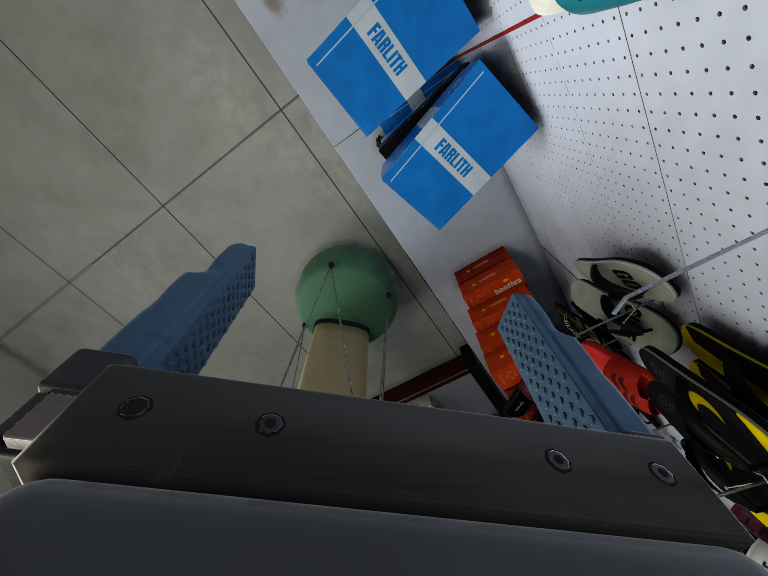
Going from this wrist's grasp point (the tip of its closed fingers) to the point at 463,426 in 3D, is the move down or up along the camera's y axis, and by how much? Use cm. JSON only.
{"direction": "down", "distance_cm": 2.5}

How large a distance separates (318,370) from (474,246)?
2.958 feet

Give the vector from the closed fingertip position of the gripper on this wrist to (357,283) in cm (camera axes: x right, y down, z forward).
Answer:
(-12.6, -2.2, 149.6)

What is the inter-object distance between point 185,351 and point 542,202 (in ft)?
4.29

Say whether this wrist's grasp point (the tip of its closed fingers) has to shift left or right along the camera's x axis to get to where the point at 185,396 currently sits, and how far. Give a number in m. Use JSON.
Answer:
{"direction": "left", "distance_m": 0.033}

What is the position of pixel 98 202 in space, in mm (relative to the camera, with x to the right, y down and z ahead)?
(-1373, -411, 1669)

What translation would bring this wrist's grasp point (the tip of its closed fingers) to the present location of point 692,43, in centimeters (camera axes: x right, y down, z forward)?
(31.5, -25.1, 20.2)

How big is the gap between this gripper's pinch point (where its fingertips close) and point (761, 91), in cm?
42.2

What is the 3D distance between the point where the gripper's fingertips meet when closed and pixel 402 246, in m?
1.50

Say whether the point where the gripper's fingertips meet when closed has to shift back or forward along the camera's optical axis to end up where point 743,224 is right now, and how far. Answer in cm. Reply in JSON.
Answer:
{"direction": "forward", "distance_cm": 26.9}

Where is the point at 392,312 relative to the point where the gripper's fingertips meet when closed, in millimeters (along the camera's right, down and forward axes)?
(42, 122, 1586)

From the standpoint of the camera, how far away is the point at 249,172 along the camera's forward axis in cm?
160.9

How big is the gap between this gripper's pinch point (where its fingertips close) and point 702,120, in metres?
0.48

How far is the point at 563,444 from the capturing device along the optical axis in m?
0.07

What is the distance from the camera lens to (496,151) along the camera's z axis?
33.14 inches

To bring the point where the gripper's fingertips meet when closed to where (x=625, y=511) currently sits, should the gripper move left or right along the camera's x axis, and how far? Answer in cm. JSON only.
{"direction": "right", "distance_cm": 3.8}

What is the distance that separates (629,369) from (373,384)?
1.57 m

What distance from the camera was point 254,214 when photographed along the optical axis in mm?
1705

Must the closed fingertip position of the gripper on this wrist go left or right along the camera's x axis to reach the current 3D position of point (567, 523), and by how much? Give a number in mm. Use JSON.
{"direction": "right", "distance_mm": 27}

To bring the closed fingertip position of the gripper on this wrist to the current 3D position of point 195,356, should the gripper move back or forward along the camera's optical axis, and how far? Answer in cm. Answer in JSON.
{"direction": "back", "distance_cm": 5.5}
